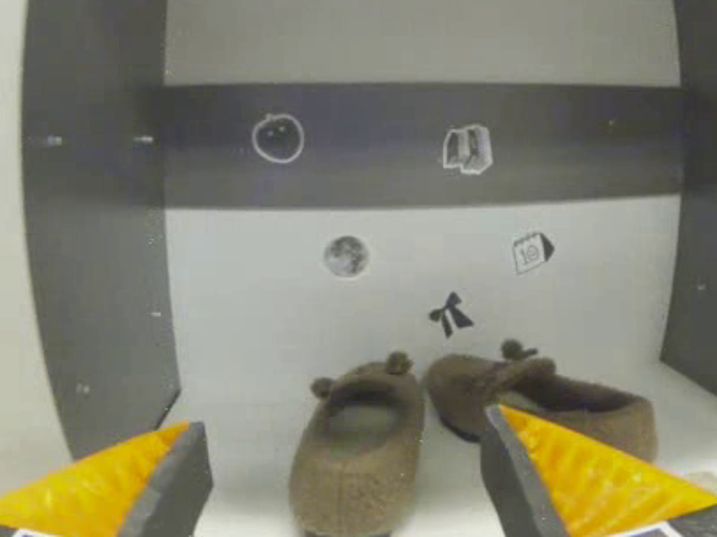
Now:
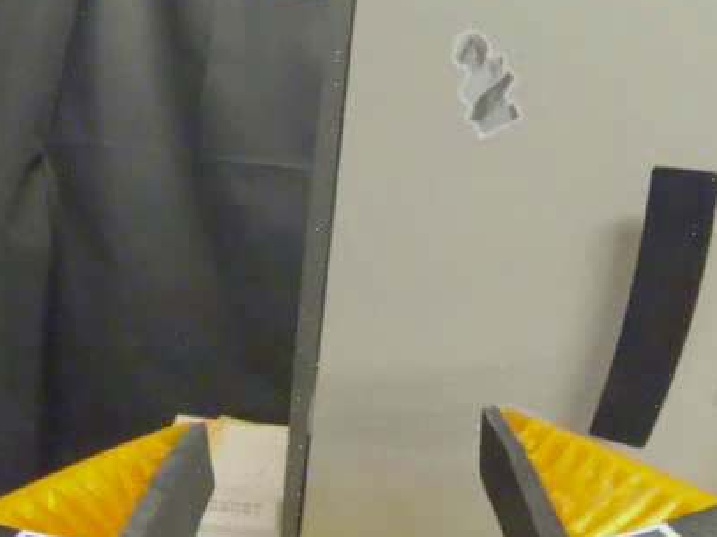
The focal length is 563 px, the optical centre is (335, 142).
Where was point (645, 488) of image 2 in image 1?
on the gripper
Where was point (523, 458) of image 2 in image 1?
on the gripper
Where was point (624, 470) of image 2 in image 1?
on the gripper
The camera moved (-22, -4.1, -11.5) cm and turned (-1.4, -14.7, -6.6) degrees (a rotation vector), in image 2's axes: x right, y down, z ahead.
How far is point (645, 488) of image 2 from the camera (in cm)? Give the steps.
In image 1: it moves with the camera, so can't triangulate
Depth by eye ~ 8.4 cm
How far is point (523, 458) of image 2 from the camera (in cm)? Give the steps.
In image 1: it moves with the camera, so can't triangulate
Depth by eye ~ 11.0 cm
